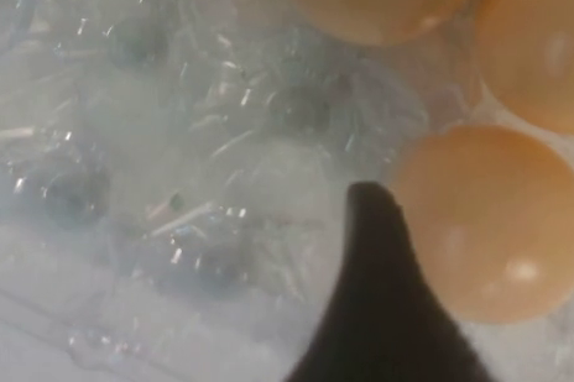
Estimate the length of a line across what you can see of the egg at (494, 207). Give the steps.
True span ≈ 4.1 cm
Edges: (465, 126), (534, 317)
Span in the image = √((534 - 465)² + (317 - 126)²) = 203 px
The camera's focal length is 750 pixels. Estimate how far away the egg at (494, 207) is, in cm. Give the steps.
Distance = focal length · true span / span in the image = 750 · 4.1 / 203 = 15.1 cm
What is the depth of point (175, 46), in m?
0.204
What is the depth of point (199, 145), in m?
0.209
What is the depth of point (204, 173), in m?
0.211
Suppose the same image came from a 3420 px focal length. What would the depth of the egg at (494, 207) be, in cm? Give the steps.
Distance = focal length · true span / span in the image = 3420 · 4.1 / 203 = 69.1 cm
